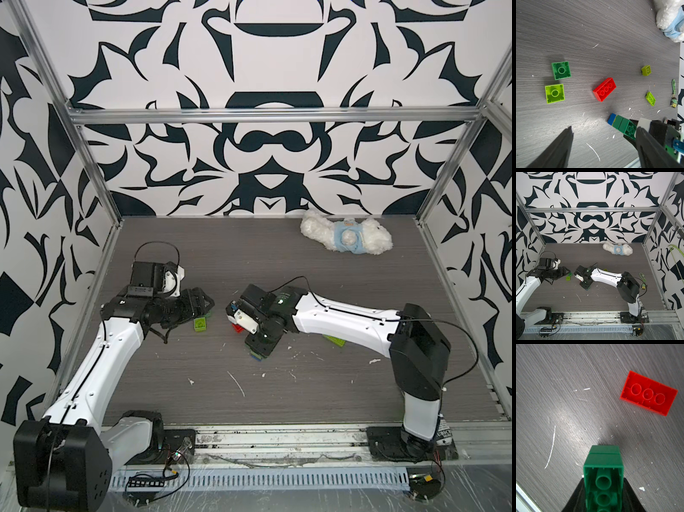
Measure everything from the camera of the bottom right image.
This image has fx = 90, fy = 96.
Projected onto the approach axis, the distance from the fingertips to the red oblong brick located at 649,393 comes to 6.5 centimetres.
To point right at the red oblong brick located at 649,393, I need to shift 5.4 centimetres to the right and 7.1 centimetres up.
